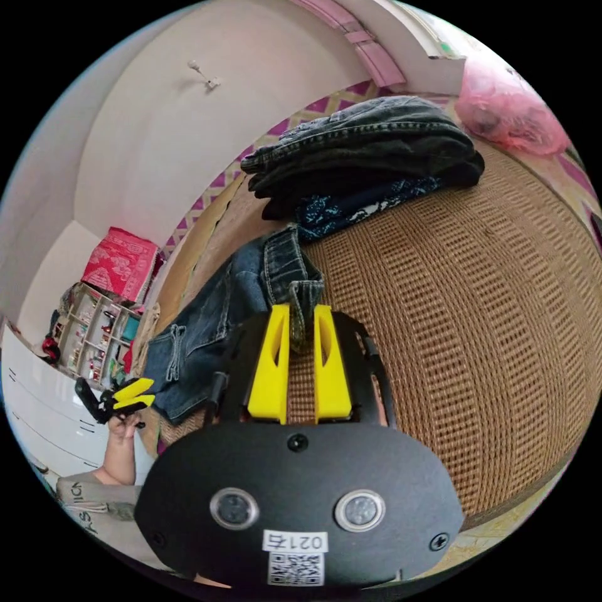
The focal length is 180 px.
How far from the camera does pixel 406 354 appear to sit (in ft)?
0.670

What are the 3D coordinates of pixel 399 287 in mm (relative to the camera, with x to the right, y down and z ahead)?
(144, -32, 246)

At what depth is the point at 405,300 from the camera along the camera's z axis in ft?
0.767

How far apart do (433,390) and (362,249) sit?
25.9cm

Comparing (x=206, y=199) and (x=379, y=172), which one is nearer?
(x=379, y=172)

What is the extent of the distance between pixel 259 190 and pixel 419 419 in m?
0.591

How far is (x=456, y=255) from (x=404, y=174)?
18.9 cm

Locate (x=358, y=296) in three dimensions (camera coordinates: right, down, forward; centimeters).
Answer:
(8.7, -2.1, 28.2)

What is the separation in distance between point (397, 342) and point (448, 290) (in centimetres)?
10.5

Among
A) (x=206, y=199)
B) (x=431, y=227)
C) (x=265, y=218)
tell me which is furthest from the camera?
(x=206, y=199)

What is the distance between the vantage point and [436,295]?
20.8 cm

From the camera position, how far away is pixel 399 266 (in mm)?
260

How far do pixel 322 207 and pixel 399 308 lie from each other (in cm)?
26.7

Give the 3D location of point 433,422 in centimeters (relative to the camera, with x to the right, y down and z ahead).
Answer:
(15.1, 13.3, 15.0)

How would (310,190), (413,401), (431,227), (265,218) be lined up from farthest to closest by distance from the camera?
(265,218), (310,190), (431,227), (413,401)

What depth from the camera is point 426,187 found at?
25.8cm

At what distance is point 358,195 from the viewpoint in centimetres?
31.8

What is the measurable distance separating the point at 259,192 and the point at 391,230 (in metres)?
0.368

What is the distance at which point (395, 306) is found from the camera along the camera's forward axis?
0.783 ft

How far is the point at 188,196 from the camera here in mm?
1910

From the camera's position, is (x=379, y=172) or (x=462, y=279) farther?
(x=379, y=172)

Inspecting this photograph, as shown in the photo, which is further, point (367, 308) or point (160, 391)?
point (160, 391)

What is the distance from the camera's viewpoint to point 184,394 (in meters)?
0.423
